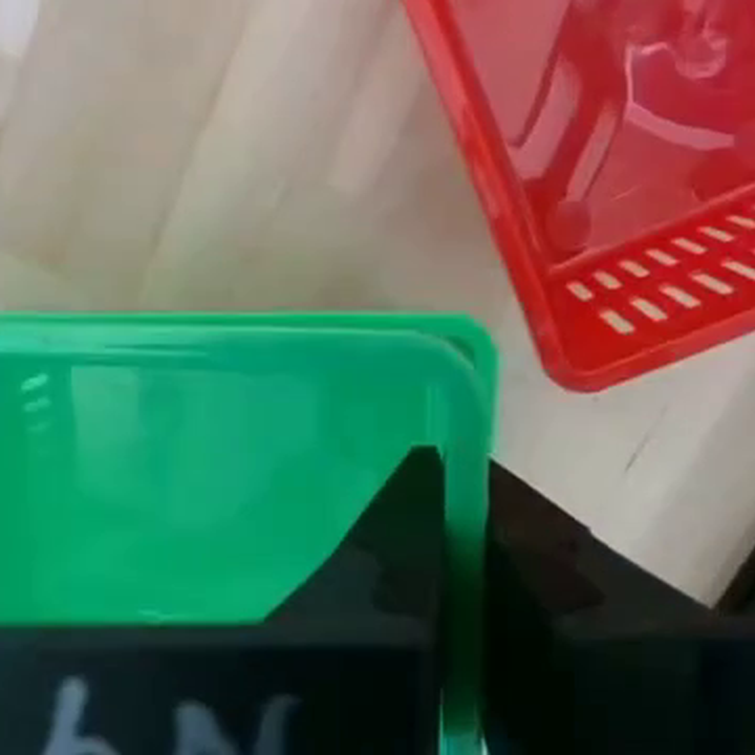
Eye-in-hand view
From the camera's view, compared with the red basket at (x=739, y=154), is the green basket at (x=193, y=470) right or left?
left
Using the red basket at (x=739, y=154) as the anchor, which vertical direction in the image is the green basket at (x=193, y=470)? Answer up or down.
down
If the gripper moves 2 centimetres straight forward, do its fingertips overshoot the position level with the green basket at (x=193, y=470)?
no
